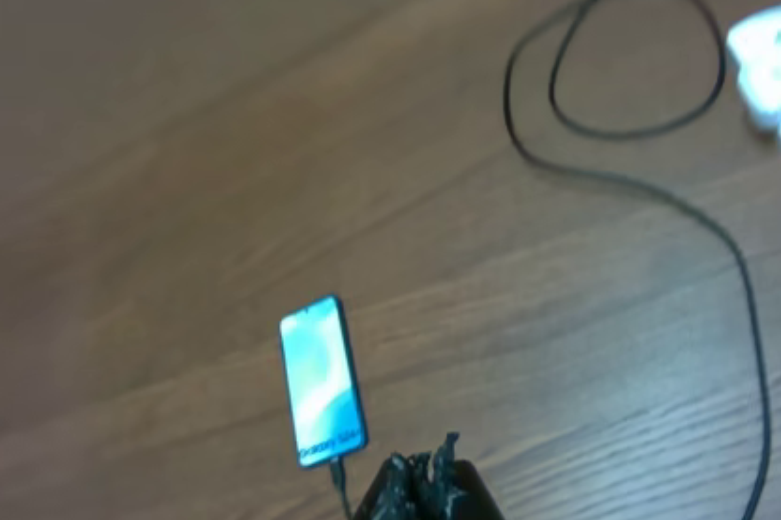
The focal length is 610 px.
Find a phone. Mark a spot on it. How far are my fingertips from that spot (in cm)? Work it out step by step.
Where the fingertips would meet: pixel (439, 489), depth ≈ 9.5 cm
Phone: pixel (320, 365), depth ≈ 60.8 cm
Forward = object depth - fingertip depth = 60.8 - 9.5 = 51.3 cm
Right of the fingertips ≈ -12.0 cm
Down from the fingertips ≈ 6.4 cm
Distance = √(forward² + right² + down²) = √(51.3² + (-12.0)² + 6.4²) = 53.1 cm
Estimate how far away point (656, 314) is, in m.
0.494
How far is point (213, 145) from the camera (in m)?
0.807
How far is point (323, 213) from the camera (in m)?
0.683
